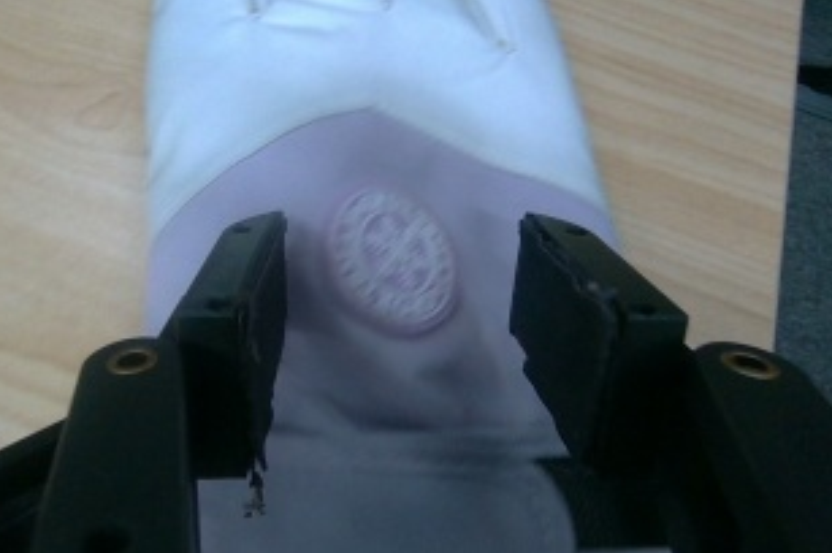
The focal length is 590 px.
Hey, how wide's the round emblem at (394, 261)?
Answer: 2.3 centimetres wide.
